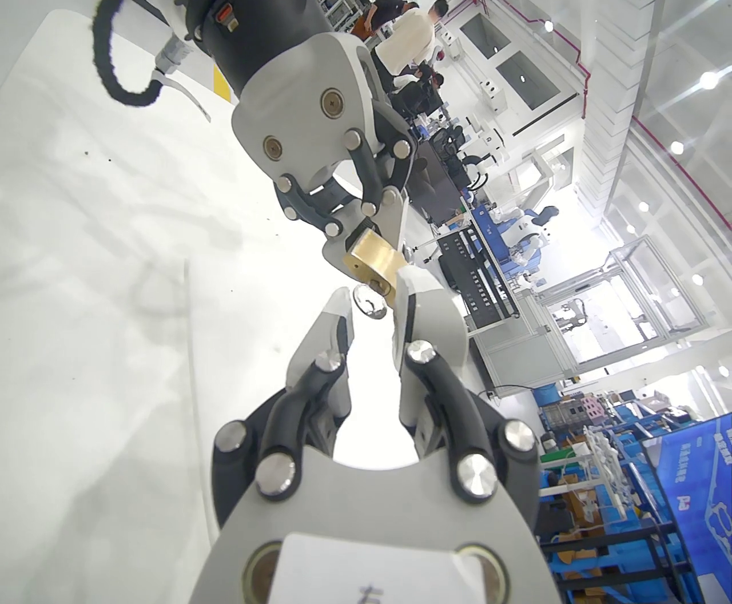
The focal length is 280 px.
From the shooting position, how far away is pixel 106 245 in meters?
0.187

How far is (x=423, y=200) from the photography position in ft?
14.374

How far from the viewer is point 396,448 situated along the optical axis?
332 mm

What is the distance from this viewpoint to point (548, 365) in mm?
2709

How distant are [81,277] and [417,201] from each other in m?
4.549

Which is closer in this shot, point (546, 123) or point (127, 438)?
point (127, 438)

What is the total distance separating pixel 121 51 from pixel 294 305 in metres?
0.337

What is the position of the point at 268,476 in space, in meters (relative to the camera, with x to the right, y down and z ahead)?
(-0.022, 0.042, 0.060)

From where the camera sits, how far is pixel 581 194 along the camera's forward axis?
579.0cm

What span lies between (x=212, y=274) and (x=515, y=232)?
148.81 inches

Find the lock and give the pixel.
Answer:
[372,259]

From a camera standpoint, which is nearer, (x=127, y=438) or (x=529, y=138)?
(x=127, y=438)

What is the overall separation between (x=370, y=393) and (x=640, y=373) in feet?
22.276

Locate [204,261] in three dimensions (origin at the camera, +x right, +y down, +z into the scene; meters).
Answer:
(-0.149, -0.027, 0.244)

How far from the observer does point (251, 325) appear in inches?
9.98

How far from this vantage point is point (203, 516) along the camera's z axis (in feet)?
0.536

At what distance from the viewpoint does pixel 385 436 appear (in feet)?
1.074
